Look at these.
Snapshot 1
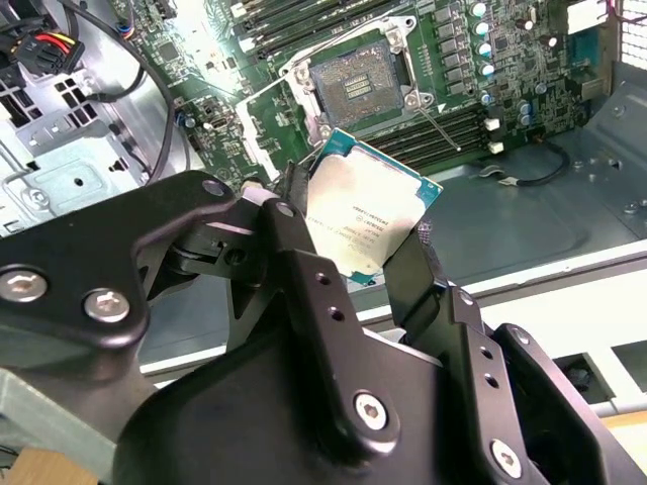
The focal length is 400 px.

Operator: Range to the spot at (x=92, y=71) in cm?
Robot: 31.2
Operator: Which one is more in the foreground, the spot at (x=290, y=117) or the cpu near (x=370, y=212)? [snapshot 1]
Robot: cpu near (x=370, y=212)
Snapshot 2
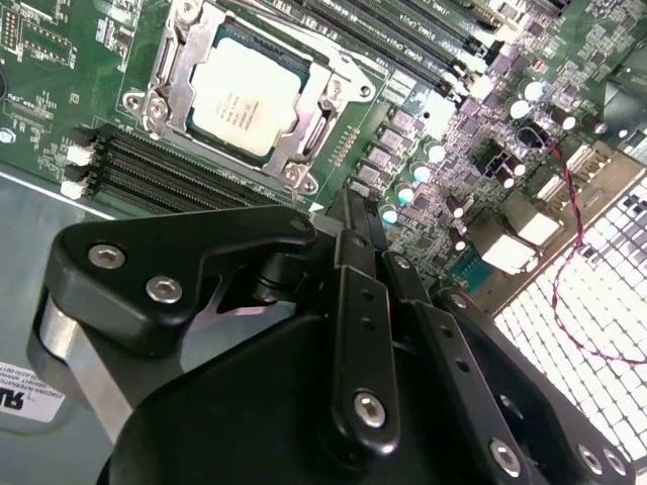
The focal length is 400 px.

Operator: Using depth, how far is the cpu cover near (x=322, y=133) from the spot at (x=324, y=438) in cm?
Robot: 15.3
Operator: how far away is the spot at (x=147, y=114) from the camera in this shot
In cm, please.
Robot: 18.7
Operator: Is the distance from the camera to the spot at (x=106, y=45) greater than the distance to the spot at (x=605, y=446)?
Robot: yes
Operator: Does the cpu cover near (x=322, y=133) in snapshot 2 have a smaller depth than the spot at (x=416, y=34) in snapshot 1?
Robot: yes
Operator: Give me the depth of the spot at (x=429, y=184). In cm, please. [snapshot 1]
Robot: 14.4
